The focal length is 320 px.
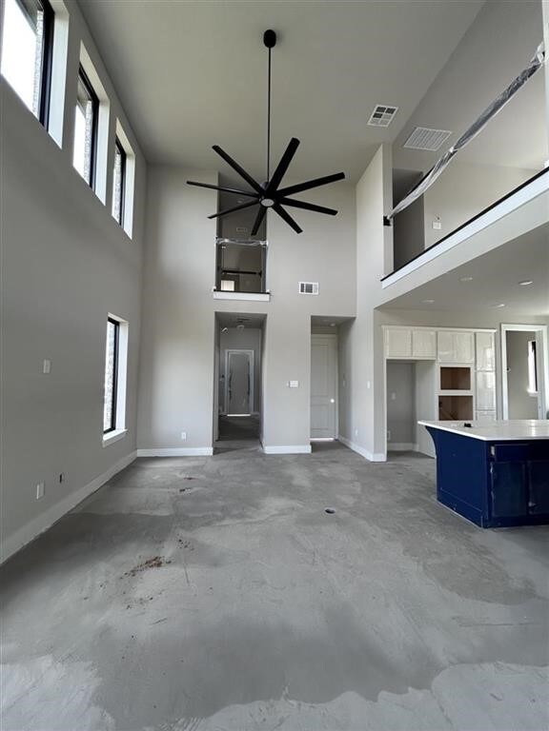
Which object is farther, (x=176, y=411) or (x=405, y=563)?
(x=176, y=411)

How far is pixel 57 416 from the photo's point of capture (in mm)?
2984

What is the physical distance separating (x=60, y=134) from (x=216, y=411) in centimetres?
499

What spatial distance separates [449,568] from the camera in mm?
2307

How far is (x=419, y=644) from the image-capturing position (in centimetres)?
163

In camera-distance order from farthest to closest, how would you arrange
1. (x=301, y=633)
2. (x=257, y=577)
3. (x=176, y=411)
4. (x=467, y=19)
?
(x=176, y=411) → (x=467, y=19) → (x=257, y=577) → (x=301, y=633)

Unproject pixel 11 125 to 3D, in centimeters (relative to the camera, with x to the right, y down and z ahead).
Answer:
(-191, -175, 232)

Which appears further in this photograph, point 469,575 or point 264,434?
point 264,434

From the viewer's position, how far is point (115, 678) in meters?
1.43

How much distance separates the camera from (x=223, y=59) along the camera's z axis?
3857mm

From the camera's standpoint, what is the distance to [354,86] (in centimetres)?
423

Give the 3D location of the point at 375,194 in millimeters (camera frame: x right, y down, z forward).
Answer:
(1733, -2949, 5504)

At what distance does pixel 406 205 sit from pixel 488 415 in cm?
386

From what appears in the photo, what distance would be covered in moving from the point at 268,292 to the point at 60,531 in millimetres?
4631

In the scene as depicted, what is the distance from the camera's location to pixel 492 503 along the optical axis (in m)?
2.93

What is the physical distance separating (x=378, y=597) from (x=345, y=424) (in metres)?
4.86

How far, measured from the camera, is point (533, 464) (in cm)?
296

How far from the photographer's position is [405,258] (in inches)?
258

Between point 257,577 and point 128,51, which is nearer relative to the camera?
point 257,577

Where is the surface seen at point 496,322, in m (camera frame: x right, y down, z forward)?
(3.98, -0.78, 5.73)

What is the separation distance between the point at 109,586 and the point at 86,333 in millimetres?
2528

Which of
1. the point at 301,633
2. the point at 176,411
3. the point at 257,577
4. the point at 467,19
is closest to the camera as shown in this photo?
the point at 301,633

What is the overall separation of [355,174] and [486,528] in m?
5.99
